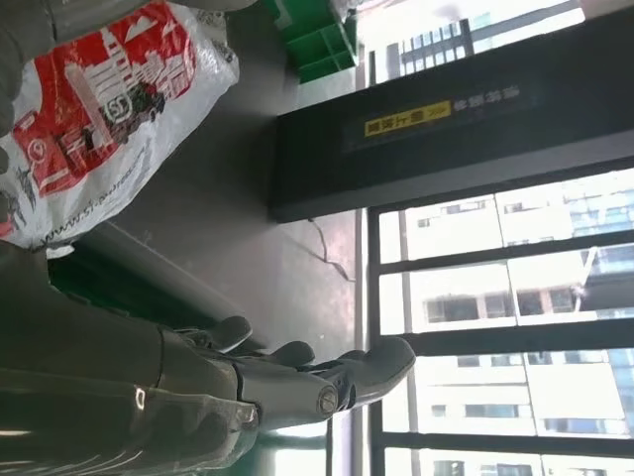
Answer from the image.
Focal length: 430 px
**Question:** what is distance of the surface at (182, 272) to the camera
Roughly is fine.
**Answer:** 0.30 m

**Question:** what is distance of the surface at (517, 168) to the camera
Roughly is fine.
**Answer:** 0.35 m

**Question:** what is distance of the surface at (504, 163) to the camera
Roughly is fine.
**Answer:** 0.35 m

